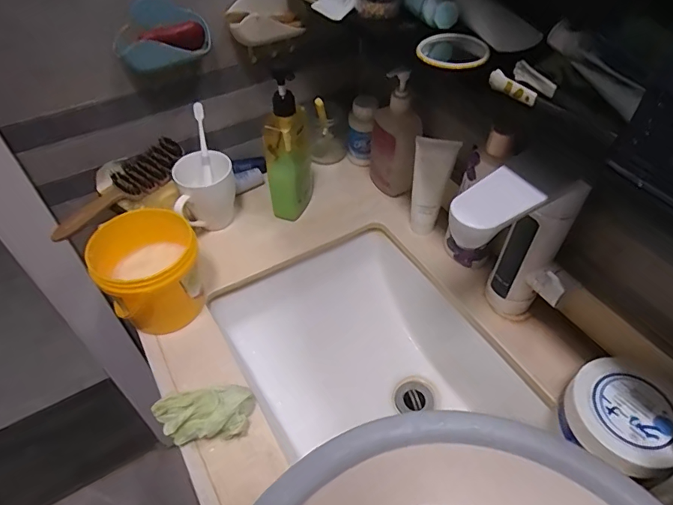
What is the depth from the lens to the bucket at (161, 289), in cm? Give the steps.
Edges: (145, 208), (145, 333)
Physical span parallel to the image plane ≈ 15.8 cm
Span in pixels = 333 − 208 = 125 px
Focal length ≈ 450 px
Depth = focal length × physical span ÷ span in pixels = 450 × 15.8 ÷ 125 = 56.9 cm
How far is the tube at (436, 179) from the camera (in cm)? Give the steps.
Edges: (438, 139), (427, 234)
Physical span parallel to the image plane ≈ 13.6 cm
Span in pixels = √((438 − 427)² + (234 − 139)²) = 96 px
Depth = focal length × physical span ÷ span in pixels = 450 × 13.6 ÷ 96 = 63.8 cm
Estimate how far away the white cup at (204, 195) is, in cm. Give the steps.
Edges: (211, 149), (211, 231)
Physical span parallel to the image plane ≈ 12.3 cm
Span in pixels = 231 − 149 = 82 px
Depth = focal length × physical span ÷ span in pixels = 450 × 12.3 ÷ 82 = 67.5 cm
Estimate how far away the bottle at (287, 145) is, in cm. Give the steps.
Edges: (279, 69), (294, 221)
Physical span parallel to the image plane ≈ 22.4 cm
Span in pixels = √((294 − 279)² + (221 − 69)²) = 153 px
Depth = focal length × physical span ÷ span in pixels = 450 × 22.4 ÷ 153 = 65.9 cm
